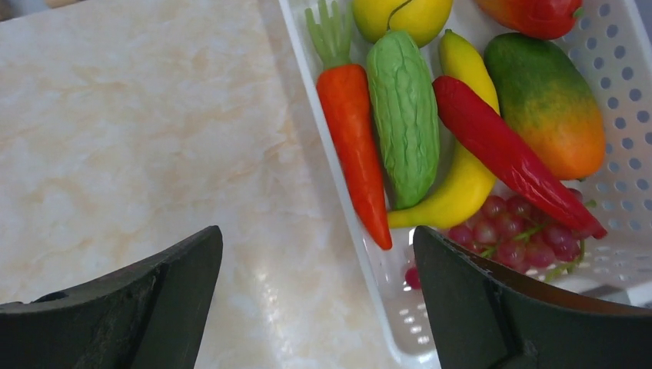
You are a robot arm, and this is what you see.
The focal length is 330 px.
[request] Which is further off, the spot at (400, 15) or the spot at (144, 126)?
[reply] spot at (144, 126)
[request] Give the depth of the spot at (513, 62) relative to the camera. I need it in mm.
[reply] 247
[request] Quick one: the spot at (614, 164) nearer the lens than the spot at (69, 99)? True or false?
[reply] true
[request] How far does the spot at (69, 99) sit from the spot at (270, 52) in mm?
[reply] 180
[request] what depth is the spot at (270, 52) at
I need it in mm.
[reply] 291
